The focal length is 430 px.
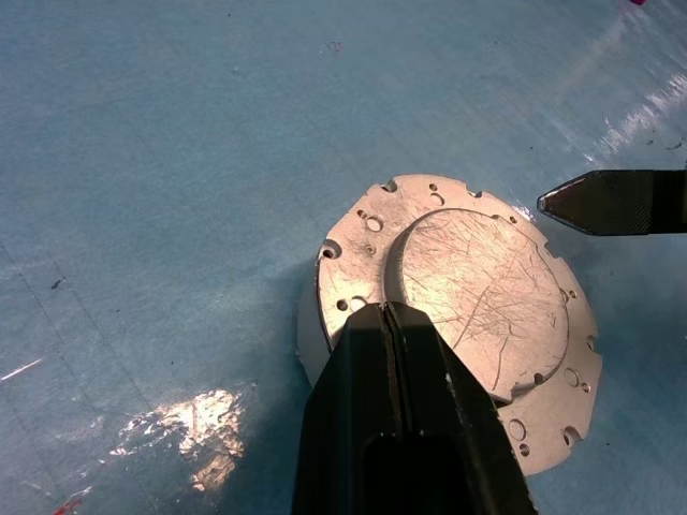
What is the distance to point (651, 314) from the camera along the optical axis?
8.80 inches

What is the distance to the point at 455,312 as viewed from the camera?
0.360ft

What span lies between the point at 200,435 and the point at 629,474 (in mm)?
169

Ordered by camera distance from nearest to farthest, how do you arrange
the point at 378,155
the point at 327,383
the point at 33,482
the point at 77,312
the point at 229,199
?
the point at 327,383 < the point at 33,482 < the point at 77,312 < the point at 229,199 < the point at 378,155

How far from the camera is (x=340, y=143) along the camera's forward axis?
0.198 metres

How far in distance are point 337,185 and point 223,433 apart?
109 millimetres

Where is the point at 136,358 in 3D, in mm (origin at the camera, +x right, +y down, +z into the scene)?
(-61, 30, 126)

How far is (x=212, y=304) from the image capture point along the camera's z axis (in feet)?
0.467

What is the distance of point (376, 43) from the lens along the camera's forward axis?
246mm

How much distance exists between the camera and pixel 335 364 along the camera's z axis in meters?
0.076

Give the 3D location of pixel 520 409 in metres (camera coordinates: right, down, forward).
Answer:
(0.045, 0.038, 0.107)

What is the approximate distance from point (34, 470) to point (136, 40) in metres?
0.165

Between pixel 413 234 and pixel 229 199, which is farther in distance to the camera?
pixel 229 199

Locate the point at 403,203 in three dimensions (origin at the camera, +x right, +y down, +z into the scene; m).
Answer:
(0.018, -0.017, 0.128)

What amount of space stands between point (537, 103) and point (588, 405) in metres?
0.232

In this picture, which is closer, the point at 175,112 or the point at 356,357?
the point at 356,357

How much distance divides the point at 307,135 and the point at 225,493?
14.4cm

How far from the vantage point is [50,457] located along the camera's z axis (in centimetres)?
10.7

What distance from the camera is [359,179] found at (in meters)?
0.192

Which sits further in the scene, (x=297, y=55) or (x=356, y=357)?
(x=297, y=55)

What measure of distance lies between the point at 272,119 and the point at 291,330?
0.318ft

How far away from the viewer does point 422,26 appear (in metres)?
0.276

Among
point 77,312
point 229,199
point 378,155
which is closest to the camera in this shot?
point 77,312
